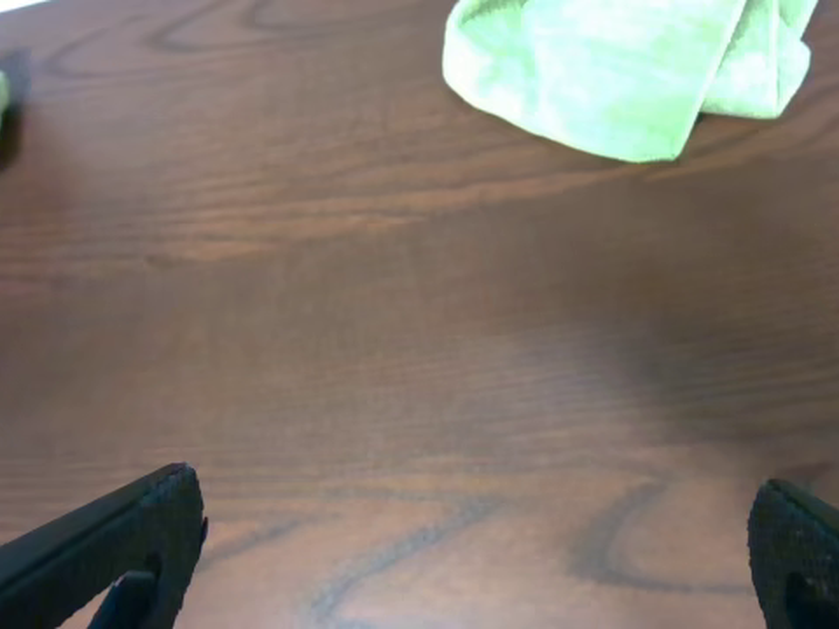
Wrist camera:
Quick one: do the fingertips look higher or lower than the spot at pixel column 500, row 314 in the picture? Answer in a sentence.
The fingertips are lower in the picture.
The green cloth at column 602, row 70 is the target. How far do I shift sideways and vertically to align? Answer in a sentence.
Move the gripper 0.079 m right and 0.062 m up.
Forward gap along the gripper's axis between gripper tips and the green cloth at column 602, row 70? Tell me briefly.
0.320 m forward.
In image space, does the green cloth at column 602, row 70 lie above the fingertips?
Yes.
